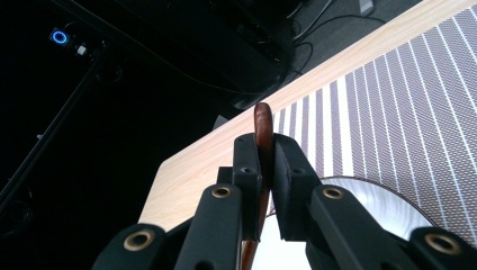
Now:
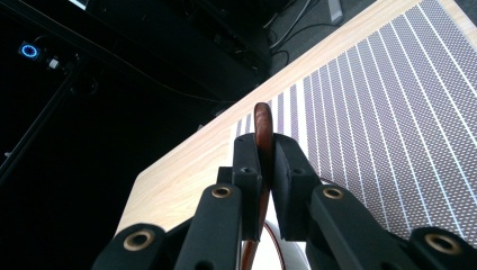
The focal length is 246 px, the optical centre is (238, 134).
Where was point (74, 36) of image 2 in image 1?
[101, 23]
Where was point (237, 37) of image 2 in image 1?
[261, 27]
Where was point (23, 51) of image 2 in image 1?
[53, 37]
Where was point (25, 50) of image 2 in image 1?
[55, 36]
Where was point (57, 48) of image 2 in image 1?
[85, 35]
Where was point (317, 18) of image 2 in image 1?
[345, 9]
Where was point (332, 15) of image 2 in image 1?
[362, 6]
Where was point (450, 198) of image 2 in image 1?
out of view
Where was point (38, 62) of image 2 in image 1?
[67, 48]
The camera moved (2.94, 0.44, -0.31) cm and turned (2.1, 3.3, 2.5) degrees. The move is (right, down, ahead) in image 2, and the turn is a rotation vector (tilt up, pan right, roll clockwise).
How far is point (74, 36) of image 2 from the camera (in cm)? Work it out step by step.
Same point in image 1: (101, 23)
Lens distortion: small
With the camera's turn undone = (101, 23) rotated by (-2.1, -3.3, -2.5) degrees = (79, 36)
Disparity in x = 79 - 74 = 5 px, too small to triangulate
Estimated depth ~ 118.8 cm
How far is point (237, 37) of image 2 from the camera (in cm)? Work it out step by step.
Same point in image 1: (261, 27)
Lens distortion: small
With the camera's turn undone = (261, 27) rotated by (-2.1, -3.3, -2.5) degrees = (242, 37)
Disparity in x = 242 - 237 = 5 px, too small to triangulate
Estimated depth ~ 157.1 cm
